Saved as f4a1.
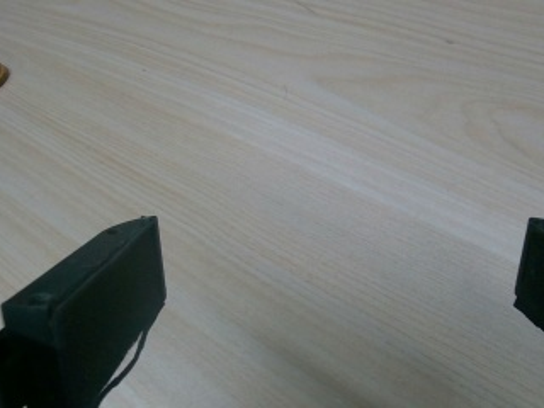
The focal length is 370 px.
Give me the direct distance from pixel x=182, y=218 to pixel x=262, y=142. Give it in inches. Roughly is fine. approx. 2 in
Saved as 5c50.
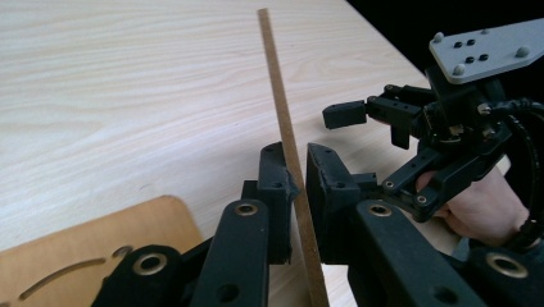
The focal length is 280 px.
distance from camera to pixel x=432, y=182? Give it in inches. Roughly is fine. approx. 7 in
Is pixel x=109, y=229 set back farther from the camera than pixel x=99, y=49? no
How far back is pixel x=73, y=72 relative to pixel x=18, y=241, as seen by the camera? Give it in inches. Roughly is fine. approx. 3 in
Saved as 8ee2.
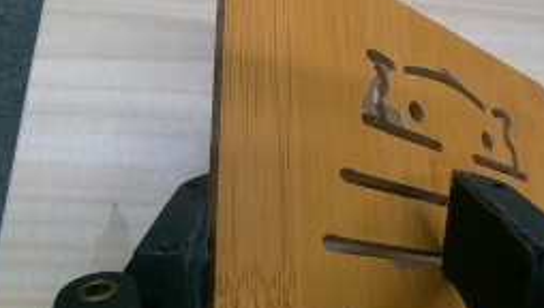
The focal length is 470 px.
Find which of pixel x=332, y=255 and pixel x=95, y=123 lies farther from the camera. pixel x=95, y=123
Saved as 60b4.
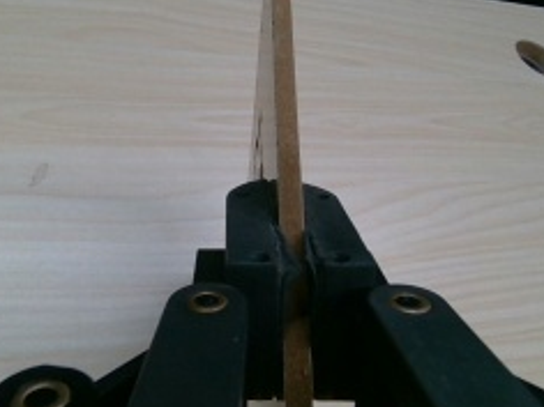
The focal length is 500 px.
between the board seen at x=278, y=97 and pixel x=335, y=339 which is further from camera the board seen at x=278, y=97
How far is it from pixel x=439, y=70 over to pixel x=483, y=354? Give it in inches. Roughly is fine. approx. 16 in
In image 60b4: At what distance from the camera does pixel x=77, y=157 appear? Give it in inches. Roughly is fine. approx. 10 in
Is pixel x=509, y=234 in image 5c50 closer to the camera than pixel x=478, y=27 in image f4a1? no
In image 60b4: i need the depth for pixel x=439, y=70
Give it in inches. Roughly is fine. approx. 17 in
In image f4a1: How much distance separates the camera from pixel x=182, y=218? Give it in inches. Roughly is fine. approx. 7 in
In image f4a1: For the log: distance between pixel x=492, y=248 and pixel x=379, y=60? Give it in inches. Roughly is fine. approx. 5 in
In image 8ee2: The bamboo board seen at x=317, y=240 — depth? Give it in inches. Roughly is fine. approx. 3 in
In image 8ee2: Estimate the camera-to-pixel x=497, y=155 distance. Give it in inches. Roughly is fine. approx. 6 in
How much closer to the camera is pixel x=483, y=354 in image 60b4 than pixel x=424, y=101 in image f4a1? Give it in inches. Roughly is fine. 4 in
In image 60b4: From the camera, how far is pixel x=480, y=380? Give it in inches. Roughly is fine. approx. 2 in
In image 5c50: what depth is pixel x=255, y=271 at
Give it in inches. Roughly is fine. approx. 2 in
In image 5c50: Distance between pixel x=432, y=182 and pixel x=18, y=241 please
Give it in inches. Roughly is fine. approx. 10 in
